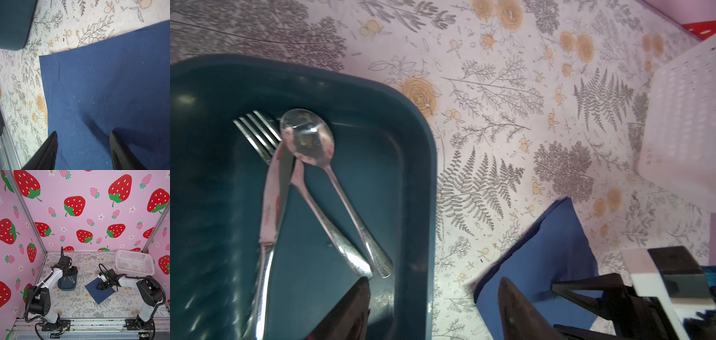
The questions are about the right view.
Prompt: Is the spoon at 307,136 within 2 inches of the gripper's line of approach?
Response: no

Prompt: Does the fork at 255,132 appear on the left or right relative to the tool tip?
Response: left

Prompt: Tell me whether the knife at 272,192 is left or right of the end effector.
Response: left

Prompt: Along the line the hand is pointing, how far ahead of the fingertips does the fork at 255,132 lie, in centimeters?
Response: 9.4 centimeters

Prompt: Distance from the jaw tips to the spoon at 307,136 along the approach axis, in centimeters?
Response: 9.5 centimeters

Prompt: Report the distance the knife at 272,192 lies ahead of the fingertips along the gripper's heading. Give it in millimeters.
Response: 80 millimeters

